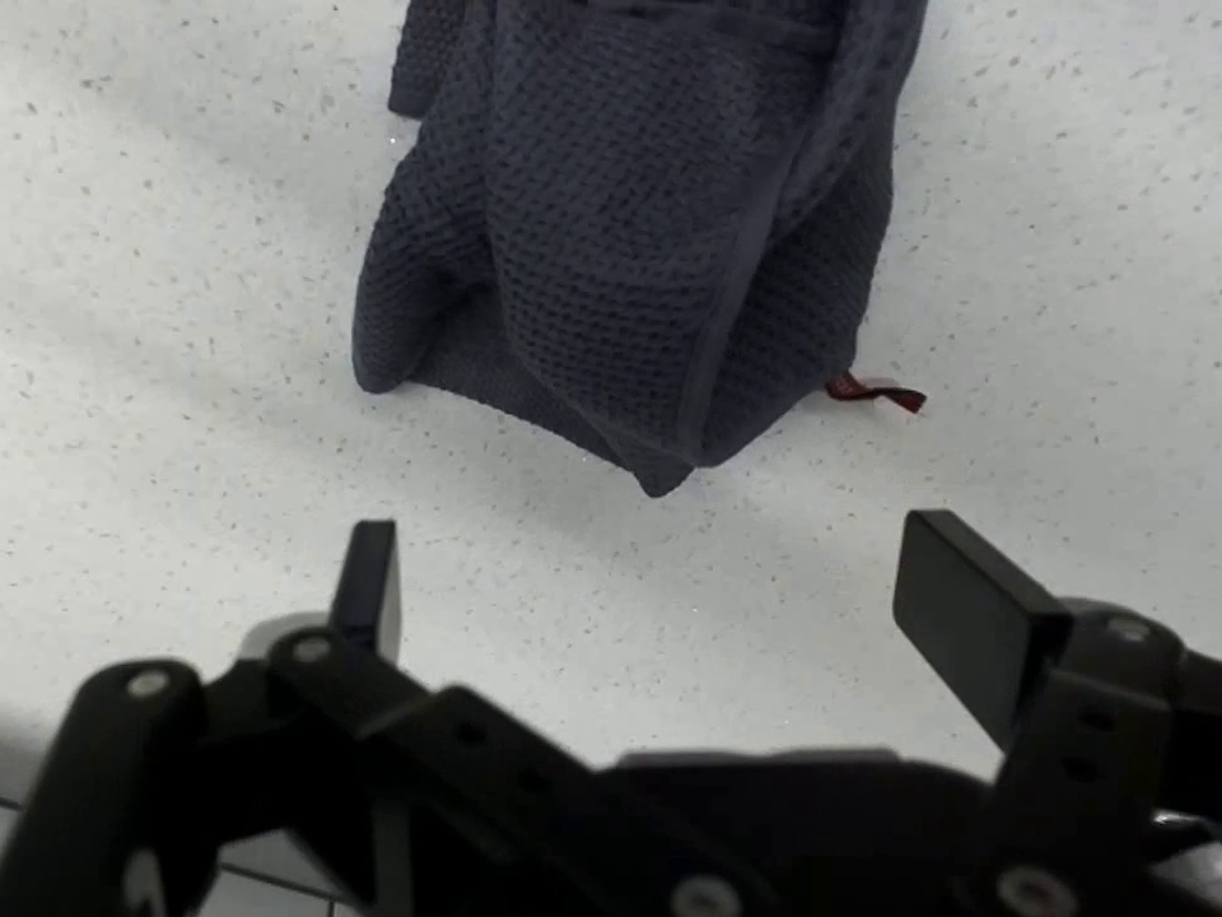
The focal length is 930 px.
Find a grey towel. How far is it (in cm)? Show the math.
Location: (656, 231)
Endpoints: (390, 182), (876, 262)
Size in the image = sqrt((876 - 390)^2 + (262 - 182)^2) = 493 px
True size: about 13.2 cm
Depth = focal length * true size / size in the image = 930 * 13.2 / 493 = 24.9 cm
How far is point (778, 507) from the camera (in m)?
0.359
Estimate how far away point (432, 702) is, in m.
0.097
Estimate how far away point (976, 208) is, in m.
0.290
